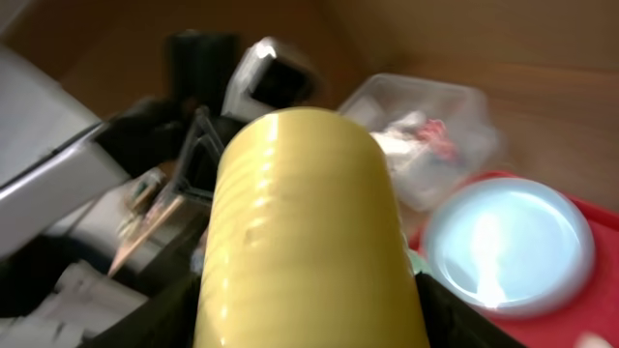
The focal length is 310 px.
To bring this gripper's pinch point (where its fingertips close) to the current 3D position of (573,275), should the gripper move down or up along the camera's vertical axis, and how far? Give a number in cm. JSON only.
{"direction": "down", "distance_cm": 7.1}

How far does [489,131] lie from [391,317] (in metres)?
0.53

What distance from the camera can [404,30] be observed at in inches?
32.07

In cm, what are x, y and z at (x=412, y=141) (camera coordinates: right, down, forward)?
(21.0, -6.2, 62.0)

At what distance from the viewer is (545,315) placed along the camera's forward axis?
330 mm

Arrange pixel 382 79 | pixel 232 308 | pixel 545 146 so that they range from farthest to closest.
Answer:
1. pixel 382 79
2. pixel 545 146
3. pixel 232 308

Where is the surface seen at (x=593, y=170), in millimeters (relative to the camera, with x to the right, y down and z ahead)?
(360, -3, 389)

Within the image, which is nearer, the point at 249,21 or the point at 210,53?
the point at 210,53

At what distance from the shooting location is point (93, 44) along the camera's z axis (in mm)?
730

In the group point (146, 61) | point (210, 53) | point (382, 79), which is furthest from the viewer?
point (146, 61)

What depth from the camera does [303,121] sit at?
4.08 inches

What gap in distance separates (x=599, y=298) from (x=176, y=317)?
41.1 centimetres

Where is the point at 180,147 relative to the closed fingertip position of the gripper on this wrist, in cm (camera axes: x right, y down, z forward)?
(-12.1, -6.0, 20.7)

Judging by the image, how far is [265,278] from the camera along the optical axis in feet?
0.25

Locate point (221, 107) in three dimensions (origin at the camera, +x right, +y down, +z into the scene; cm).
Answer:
(-8.2, -6.3, 30.0)

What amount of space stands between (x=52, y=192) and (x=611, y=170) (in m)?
0.62

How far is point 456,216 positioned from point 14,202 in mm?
533

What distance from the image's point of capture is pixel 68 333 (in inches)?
15.15

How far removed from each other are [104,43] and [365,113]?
2.102 ft

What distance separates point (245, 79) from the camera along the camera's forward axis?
24.1 centimetres

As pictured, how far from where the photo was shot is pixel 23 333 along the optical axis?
35.9 centimetres

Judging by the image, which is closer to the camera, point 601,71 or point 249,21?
point 601,71

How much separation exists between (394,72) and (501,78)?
1.134 feet

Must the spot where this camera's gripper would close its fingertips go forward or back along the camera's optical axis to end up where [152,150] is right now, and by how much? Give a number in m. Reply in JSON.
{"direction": "forward", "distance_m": 0.203}

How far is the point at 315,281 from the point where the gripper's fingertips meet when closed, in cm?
2.3

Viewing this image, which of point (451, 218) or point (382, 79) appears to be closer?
point (451, 218)

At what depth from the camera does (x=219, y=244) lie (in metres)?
0.09
